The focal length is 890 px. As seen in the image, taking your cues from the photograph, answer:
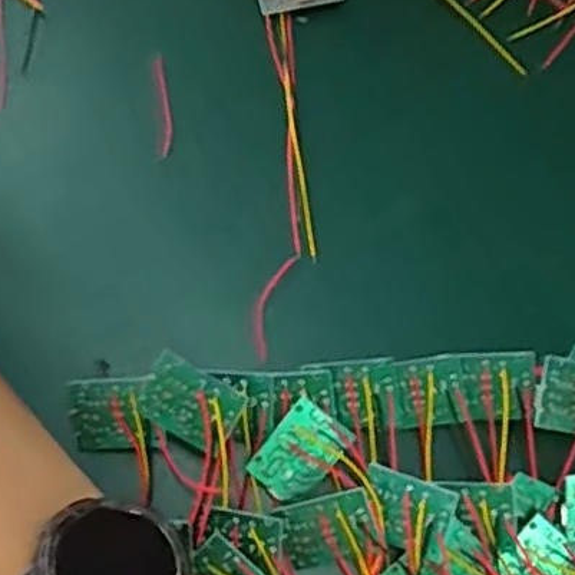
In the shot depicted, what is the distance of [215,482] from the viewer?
0.315m

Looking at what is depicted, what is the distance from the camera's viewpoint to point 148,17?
391 millimetres

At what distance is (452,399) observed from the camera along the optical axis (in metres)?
0.334

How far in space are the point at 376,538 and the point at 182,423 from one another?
81 millimetres

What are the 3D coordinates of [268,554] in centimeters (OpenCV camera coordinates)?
(-0.7, 9.5, 30.8)

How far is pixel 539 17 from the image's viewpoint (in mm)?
400

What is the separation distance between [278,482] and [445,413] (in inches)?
2.67

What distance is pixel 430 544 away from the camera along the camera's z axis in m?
0.310

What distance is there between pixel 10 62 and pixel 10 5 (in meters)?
0.027

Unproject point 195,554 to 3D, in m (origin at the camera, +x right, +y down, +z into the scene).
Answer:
(-0.033, 0.095, 0.305)

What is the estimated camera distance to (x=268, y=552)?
30.8cm

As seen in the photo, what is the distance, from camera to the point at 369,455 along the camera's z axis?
327 mm

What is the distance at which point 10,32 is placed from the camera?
38.6 centimetres

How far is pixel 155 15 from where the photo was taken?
0.392 metres

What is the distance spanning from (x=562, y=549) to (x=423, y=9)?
0.230 meters

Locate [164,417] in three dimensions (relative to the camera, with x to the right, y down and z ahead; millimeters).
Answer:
(-45, 48, 320)
